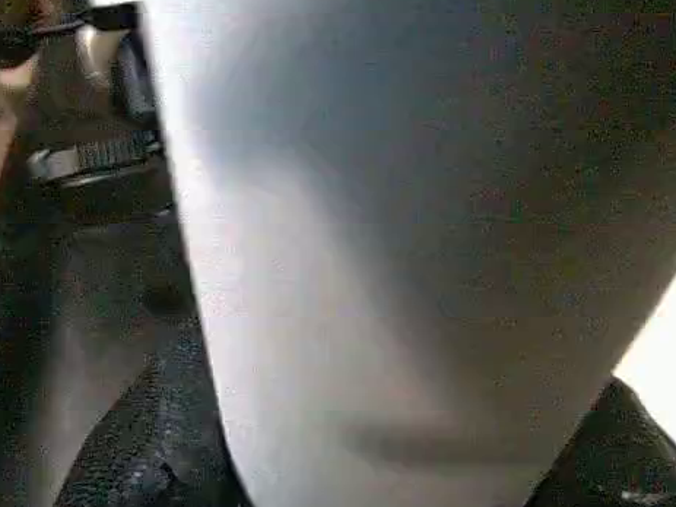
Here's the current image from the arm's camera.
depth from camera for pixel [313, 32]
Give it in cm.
The distance between the lens and pixel [313, 32] is 3.8 cm.
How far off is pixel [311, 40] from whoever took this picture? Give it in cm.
From the viewpoint of this photo, pixel [311, 40] is 3.8 cm away.
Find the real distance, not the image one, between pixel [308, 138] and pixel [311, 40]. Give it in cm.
Measured in 3D, the distance from pixel [308, 138] to pixel [311, 40] is 0.7 cm.
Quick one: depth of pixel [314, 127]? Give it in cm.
Relative to the camera, pixel [314, 127] sits at a depth of 4.2 cm.
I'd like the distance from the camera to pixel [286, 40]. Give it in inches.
The estimated depth of pixel [286, 40] from the camera is 1.5 in.
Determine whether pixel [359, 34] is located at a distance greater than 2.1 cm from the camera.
Yes.
